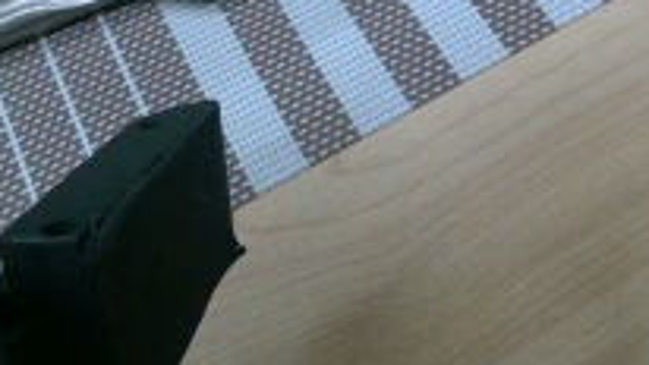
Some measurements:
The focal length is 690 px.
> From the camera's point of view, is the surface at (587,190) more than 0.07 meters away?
Yes.
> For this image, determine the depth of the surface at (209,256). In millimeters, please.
Close to 102 millimeters.
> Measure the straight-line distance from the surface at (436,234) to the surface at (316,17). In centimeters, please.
Approximately 5.4 centimeters.
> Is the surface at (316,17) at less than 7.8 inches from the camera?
Yes.
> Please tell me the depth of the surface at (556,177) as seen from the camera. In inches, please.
4.8 inches or so.
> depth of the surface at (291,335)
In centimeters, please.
About 12.3 centimeters.
